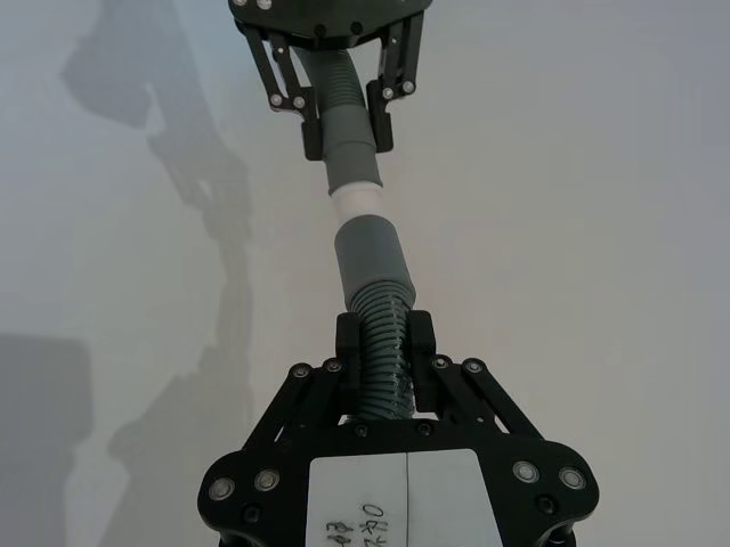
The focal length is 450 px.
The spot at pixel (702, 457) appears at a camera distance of 350mm.
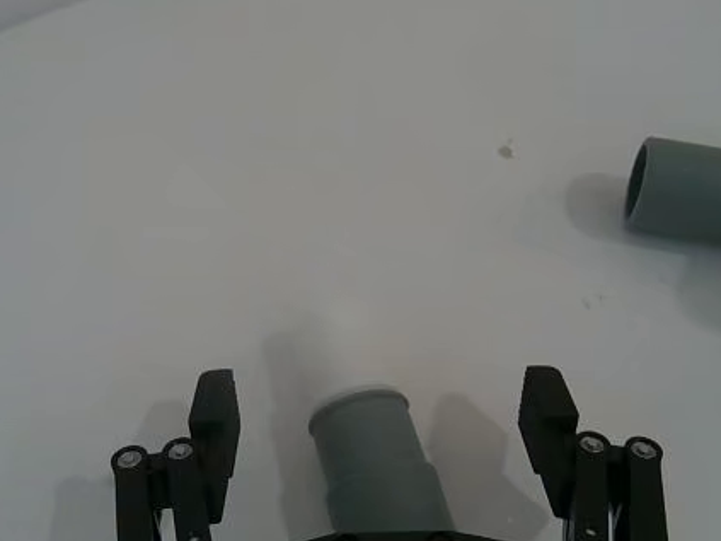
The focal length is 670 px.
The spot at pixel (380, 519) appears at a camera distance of 145mm.
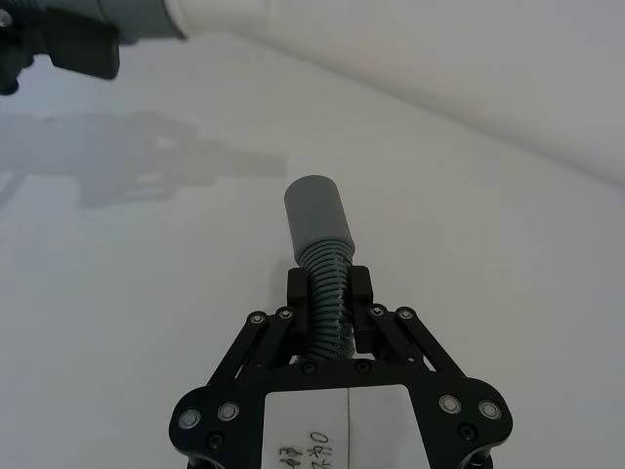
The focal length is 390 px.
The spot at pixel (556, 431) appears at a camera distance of 168mm.
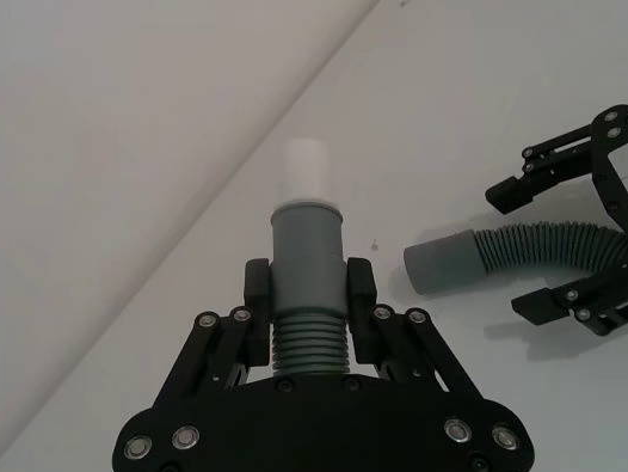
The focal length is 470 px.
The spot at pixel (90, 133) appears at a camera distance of 301mm.
